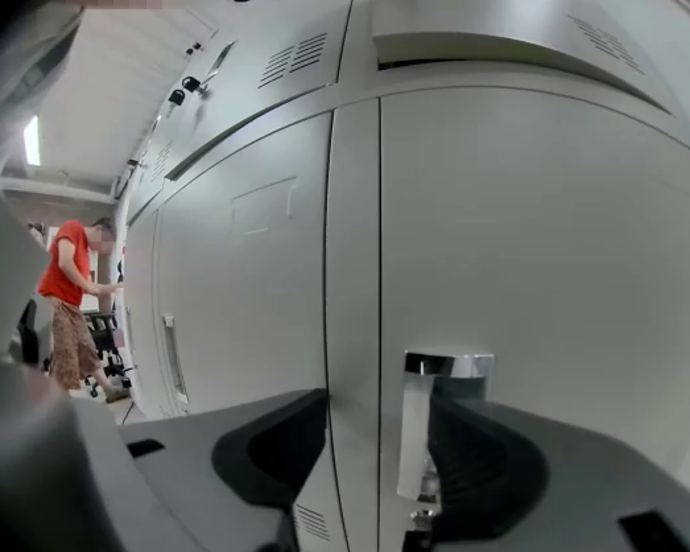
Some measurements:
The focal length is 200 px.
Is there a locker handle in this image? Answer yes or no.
yes
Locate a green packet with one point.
I don't see the green packet anywhere in the frame.
